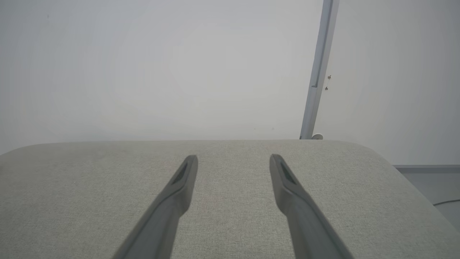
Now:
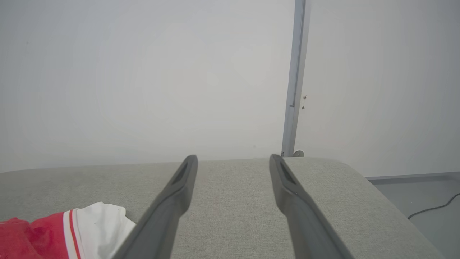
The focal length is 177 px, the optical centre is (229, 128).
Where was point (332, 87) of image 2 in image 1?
[360, 66]
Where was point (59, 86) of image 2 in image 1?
[78, 61]
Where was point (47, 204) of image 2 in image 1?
[73, 175]
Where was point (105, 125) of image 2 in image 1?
[124, 101]
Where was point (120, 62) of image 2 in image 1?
[138, 35]
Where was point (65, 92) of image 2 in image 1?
[85, 67]
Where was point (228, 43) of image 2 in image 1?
[250, 15]
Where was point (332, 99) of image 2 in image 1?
[358, 80]
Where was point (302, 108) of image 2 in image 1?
[326, 88]
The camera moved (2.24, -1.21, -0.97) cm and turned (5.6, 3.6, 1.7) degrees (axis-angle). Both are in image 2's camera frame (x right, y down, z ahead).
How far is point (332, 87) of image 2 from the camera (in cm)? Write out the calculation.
Match in image 1: (360, 66)
Lens distortion: small
With the camera's turn undone = (360, 66) rotated by (-5.6, -3.6, -1.7) degrees = (339, 84)
Shift in x = 339 - 332 = 7 px, too small to triangulate
Depth ≈ 60.2 cm
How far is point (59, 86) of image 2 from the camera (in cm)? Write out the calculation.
Match in image 1: (78, 61)
Lens distortion: too large to triangulate
Depth ≈ 53.1 cm
